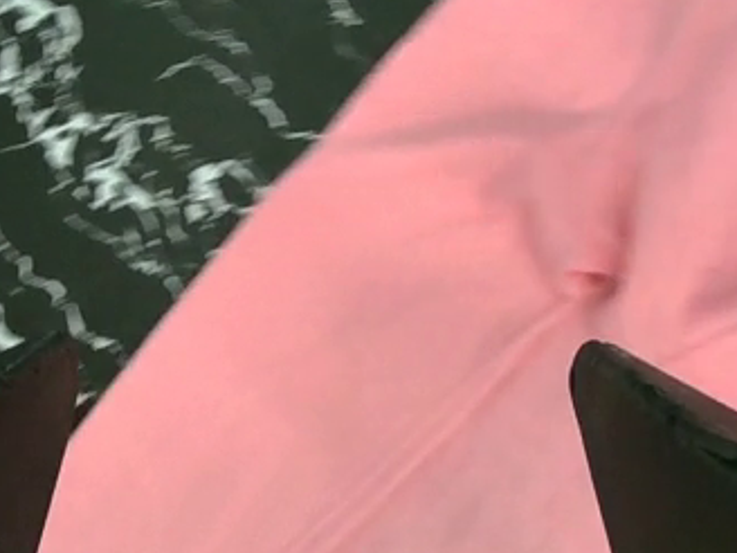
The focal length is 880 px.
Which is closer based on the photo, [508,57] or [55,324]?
[508,57]

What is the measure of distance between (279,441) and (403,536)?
0.199 ft

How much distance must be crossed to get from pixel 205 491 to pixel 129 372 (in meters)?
0.06

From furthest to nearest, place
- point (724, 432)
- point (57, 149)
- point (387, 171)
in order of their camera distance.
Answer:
1. point (57, 149)
2. point (387, 171)
3. point (724, 432)

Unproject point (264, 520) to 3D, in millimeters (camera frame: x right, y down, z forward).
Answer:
(-43, 99, 357)

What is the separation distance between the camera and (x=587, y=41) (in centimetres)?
30.2

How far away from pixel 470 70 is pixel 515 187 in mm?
46

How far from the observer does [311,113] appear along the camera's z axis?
0.35m

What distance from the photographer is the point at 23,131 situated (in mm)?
409

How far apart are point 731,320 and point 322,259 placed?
147 millimetres

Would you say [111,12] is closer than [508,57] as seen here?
No

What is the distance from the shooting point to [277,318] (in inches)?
13.75

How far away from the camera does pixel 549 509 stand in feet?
1.03

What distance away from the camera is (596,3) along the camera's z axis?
30.0 cm

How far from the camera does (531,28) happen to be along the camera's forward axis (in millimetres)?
308

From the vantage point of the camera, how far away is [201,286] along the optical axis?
0.36m

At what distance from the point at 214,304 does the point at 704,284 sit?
0.611 ft

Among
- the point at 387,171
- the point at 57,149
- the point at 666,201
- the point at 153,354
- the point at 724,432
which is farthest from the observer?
the point at 57,149

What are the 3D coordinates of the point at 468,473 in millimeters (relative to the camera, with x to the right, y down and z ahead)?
(36, 72, 325)

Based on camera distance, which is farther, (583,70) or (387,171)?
(387,171)

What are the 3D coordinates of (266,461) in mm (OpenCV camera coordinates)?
(-42, 75, 355)

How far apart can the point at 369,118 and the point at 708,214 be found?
0.408 ft

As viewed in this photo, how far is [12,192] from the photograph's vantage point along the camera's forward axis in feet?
1.35
